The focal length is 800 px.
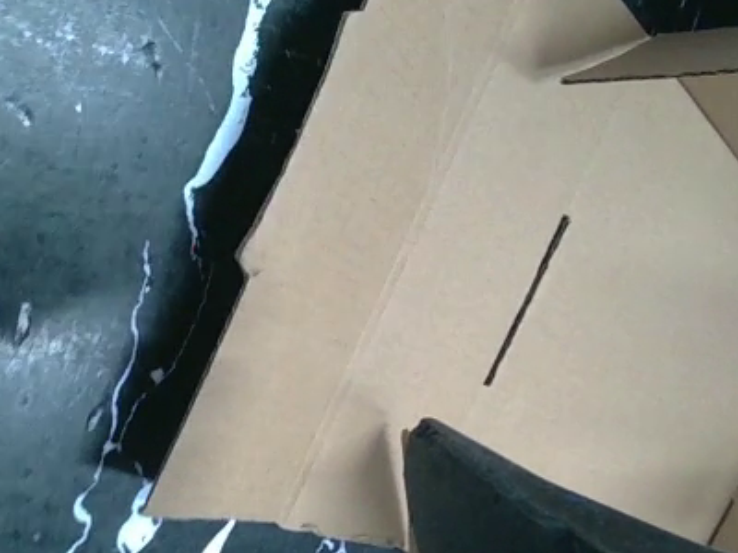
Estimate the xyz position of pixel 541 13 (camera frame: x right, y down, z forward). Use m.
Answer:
(0.045, -0.072, 0.239)

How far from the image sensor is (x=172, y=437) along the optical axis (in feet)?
0.590

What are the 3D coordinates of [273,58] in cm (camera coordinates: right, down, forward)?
(-2.2, -4.8, 18.0)

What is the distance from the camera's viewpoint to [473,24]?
217 mm

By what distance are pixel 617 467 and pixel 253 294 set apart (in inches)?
8.95

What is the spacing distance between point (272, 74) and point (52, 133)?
5.4cm

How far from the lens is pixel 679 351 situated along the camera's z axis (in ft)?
1.185

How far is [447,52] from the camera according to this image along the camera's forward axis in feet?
0.698

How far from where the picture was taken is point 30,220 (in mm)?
148

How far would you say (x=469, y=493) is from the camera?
119 millimetres

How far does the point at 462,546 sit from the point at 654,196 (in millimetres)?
218

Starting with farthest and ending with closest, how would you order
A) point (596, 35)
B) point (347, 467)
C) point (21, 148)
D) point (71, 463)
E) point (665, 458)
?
point (665, 458) → point (596, 35) → point (347, 467) → point (71, 463) → point (21, 148)

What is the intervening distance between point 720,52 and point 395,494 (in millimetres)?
150

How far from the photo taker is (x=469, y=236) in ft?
0.802

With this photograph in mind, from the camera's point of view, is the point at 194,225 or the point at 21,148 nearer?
the point at 21,148

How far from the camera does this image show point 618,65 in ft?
0.811

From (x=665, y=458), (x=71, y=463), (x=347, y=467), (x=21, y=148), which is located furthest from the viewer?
(x=665, y=458)

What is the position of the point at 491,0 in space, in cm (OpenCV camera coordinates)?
(2.9, -7.0, 22.0)

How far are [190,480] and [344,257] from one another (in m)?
0.067

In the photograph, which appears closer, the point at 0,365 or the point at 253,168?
the point at 0,365

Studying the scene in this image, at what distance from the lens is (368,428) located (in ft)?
0.771

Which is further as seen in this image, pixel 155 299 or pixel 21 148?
pixel 155 299
